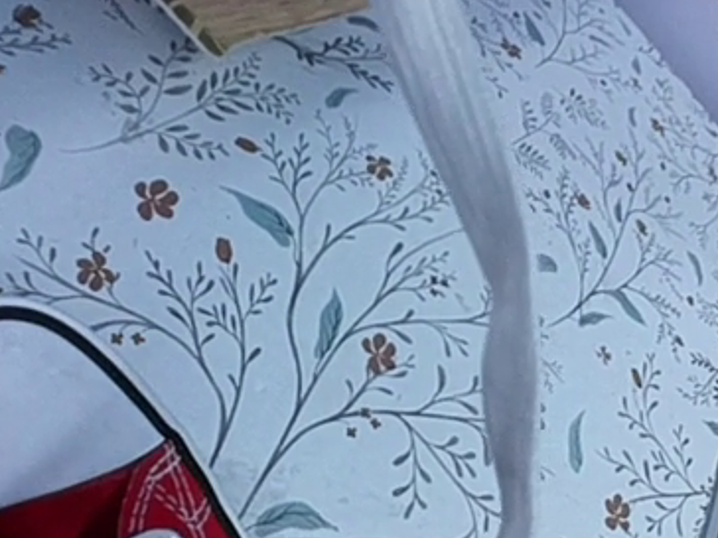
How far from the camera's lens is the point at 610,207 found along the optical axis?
38.3 centimetres

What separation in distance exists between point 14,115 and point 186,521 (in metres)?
0.15

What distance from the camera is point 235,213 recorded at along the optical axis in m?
0.24

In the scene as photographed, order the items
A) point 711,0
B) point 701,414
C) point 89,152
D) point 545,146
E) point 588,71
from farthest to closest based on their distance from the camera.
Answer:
1. point 711,0
2. point 588,71
3. point 545,146
4. point 701,414
5. point 89,152

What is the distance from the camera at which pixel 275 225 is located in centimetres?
24.5

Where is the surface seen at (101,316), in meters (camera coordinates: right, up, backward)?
(-0.078, -0.014, -0.193)

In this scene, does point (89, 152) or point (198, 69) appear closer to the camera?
point (89, 152)

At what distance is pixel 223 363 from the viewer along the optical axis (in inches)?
8.18

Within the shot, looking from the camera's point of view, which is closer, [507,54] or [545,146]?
[545,146]

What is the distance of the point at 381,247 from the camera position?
0.27 meters

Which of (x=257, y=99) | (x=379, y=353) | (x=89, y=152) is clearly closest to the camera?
(x=89, y=152)

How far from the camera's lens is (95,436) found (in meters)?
0.14

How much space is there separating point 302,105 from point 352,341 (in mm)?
108

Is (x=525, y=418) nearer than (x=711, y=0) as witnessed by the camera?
Yes

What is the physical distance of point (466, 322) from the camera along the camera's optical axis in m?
0.27

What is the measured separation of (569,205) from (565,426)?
0.447 ft

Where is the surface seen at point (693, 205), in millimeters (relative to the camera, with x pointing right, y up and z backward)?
(248, 49, -457)

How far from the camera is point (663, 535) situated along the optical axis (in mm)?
274

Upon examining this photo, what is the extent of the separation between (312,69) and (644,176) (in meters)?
0.26

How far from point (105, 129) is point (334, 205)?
3.67 inches

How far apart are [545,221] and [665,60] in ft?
1.31

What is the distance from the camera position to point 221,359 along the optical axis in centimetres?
20.8

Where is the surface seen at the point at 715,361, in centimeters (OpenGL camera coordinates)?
(21.8, -5.7, -37.1)
